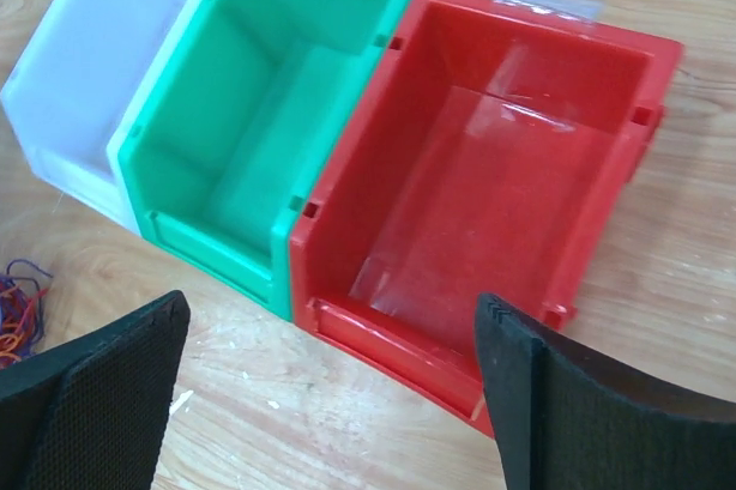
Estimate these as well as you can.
**Which side of the image centre has room free of the green bin seen at (209, 241), left or right?**
right

**If the camera wanted to lean toward the green bin seen at (209, 241), which way would it lean, right or left?**
left

